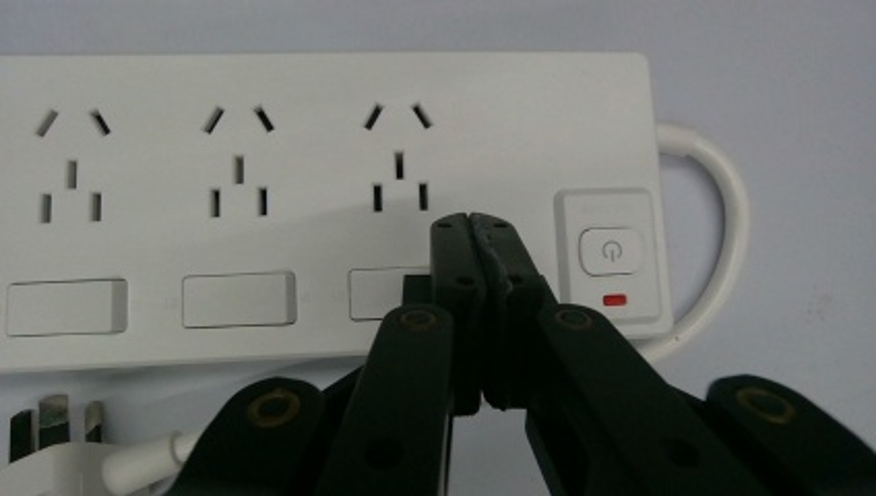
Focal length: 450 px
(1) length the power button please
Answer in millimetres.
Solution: 18 mm
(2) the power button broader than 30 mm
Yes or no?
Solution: no
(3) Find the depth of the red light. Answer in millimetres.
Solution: 124 mm
